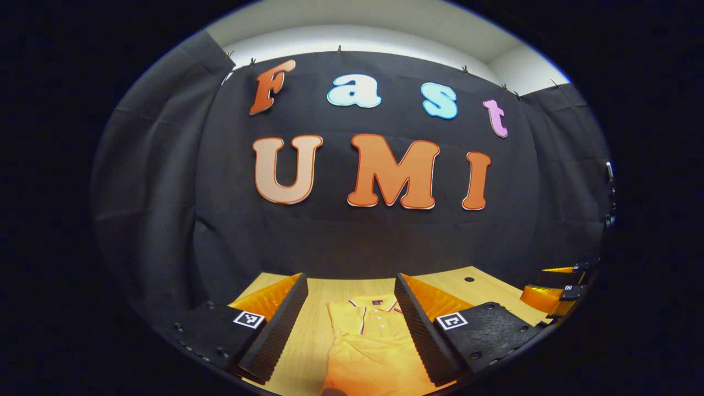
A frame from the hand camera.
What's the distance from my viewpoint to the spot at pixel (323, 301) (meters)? 0.552 meters
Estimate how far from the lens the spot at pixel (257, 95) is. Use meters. 0.638 meters
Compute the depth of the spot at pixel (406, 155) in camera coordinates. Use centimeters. 66.2 centimeters
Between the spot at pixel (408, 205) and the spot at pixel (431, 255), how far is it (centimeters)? 30.4 centimeters
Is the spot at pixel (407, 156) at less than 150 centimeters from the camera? Yep
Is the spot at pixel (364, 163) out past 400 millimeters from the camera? Yep
